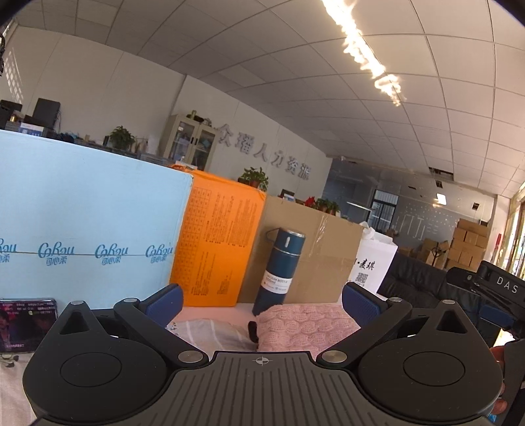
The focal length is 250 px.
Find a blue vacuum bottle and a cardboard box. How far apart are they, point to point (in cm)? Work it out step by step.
Blue vacuum bottle: at (288, 243), depth ≈ 52.3 cm
Cardboard box: at (225, 209), depth ≈ 49.7 cm
Offset in the image plane ≈ 15.0 cm
Depth offset = 52.3 - 49.7 = 2.6 cm
Distance = sqrt(offset in the image plane^2 + depth offset^2) = sqrt(15.0^2 + 2.6^2) = 15.2 cm
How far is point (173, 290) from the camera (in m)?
0.120
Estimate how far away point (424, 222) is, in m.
5.639
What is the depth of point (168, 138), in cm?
333.9
